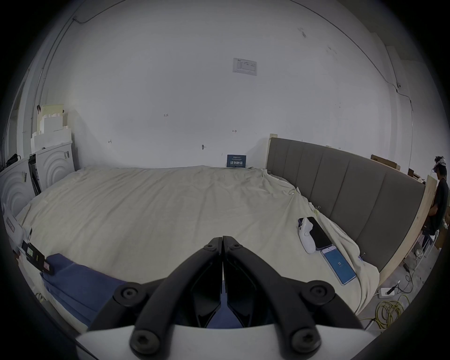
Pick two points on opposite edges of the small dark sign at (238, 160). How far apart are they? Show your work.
Actual span ≈ 17.5 cm
Edges: (227, 160), (245, 161)
Span in pixels = √((245 − 227)² + (161 − 160)²) = 18 px
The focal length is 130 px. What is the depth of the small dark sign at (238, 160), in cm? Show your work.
Distance from the camera = focal length × actual span ÷ span in pixels = 130 × 17.5 ÷ 18 = 126.4 cm
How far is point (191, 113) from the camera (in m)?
1.026
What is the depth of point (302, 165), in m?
0.647
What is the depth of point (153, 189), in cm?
66.4
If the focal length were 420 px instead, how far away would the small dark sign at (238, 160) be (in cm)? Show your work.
Distance from the camera = focal length × actual span ÷ span in pixels = 420 × 17.5 ÷ 18 = 408.3 cm
